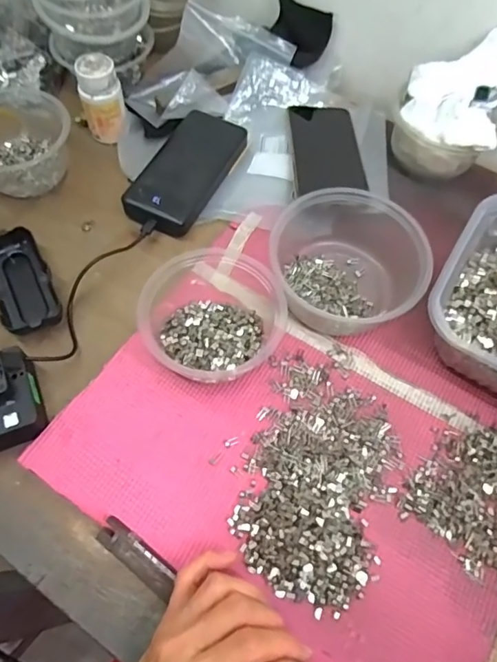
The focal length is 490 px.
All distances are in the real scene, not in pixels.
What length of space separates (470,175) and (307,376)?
31.5cm

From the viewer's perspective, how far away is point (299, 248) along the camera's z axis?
0.475 m

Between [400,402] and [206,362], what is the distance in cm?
17.1

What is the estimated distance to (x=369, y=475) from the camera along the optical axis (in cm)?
38.7

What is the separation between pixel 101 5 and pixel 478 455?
0.569 metres

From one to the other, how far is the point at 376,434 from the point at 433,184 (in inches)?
11.64

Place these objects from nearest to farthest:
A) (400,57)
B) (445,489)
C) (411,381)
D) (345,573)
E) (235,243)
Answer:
(345,573) < (445,489) < (411,381) < (235,243) < (400,57)

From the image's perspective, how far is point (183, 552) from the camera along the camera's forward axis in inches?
14.19

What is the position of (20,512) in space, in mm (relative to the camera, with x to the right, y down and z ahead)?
(-178, 141, 380)

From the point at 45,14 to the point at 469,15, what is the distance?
1.404 ft

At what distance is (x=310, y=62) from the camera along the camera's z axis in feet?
1.952

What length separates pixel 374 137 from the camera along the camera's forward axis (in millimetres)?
557

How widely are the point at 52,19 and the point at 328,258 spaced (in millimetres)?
373

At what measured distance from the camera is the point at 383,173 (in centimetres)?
53.2

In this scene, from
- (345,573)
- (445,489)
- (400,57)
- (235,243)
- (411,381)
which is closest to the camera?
(345,573)

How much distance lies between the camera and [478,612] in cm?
34.9

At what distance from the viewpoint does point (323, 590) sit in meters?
0.347

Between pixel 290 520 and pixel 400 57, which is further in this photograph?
pixel 400 57

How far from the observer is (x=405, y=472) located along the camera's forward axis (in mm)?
391

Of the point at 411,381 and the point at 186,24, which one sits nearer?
the point at 411,381

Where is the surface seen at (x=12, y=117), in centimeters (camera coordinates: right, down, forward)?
(-27.0, -24.5, 55.8)

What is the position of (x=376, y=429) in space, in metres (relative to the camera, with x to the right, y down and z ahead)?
(0.106, 0.082, 0.405)
